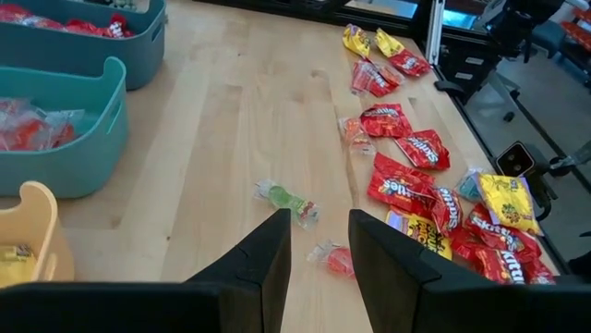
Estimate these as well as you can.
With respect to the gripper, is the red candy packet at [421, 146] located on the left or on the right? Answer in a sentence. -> To bring the tool in line with the red candy packet at [421, 146], nudge it right.
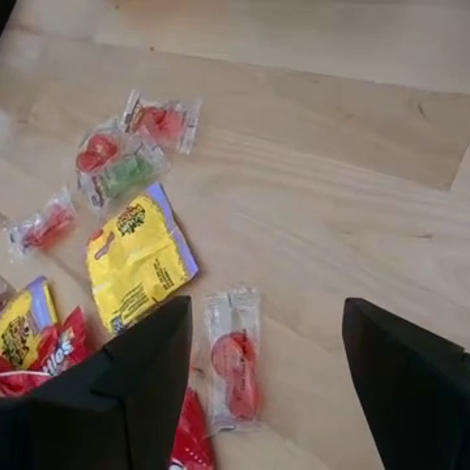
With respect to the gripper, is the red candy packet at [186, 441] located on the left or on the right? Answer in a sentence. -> To bring the tool in line with the red candy packet at [186, 441], nudge it left.
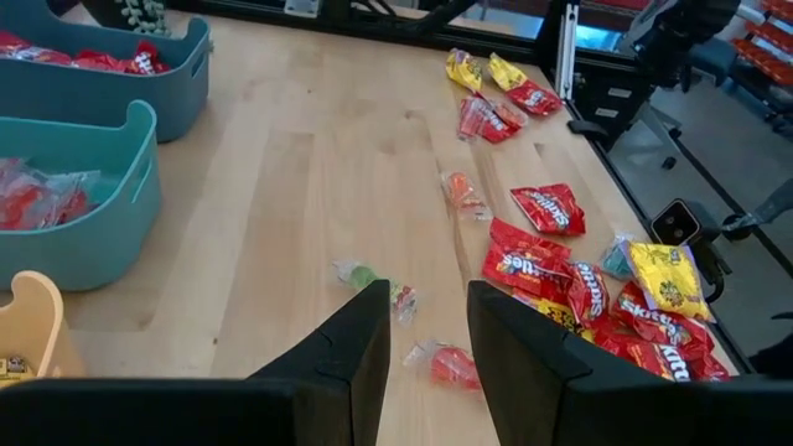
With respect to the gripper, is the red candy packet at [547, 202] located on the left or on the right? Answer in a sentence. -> To bring the tool in line with the red candy packet at [547, 202], nudge it right.
